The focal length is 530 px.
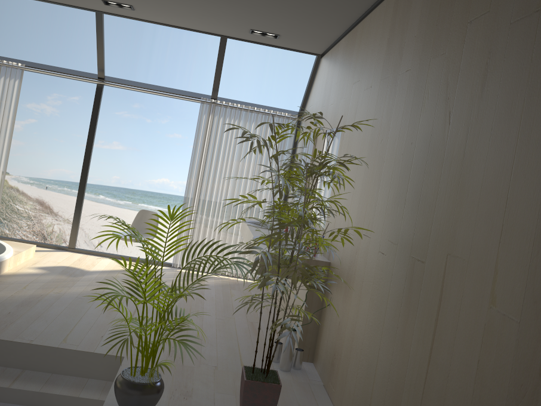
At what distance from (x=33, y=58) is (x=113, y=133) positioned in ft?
10.1

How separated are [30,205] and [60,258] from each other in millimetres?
10570

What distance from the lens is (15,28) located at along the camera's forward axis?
1435cm

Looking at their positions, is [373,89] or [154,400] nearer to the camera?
[154,400]

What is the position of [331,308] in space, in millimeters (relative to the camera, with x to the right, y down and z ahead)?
(430, 746, 3826)

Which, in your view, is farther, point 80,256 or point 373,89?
point 80,256

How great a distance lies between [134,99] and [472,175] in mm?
15209

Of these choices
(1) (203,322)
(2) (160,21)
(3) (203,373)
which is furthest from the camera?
(2) (160,21)

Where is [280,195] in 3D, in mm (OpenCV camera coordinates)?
(52, -40, 2788)

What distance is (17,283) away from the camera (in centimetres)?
470

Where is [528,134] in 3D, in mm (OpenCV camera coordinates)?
(856, -228, 1764)

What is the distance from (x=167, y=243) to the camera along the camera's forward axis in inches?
658

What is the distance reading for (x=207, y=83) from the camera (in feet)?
53.9

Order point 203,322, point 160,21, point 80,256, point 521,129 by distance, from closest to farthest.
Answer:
point 521,129, point 203,322, point 160,21, point 80,256

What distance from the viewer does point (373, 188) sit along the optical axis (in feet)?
10.8

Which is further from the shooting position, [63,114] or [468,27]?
[63,114]

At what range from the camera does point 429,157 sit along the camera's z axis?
253 centimetres

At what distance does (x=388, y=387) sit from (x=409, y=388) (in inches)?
9.8

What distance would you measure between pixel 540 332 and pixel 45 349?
2.99 meters

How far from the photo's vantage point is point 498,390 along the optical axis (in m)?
1.74

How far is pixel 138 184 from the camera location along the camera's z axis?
16405mm

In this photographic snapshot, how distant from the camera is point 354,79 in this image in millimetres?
4212

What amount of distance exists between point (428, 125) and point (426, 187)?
317 millimetres
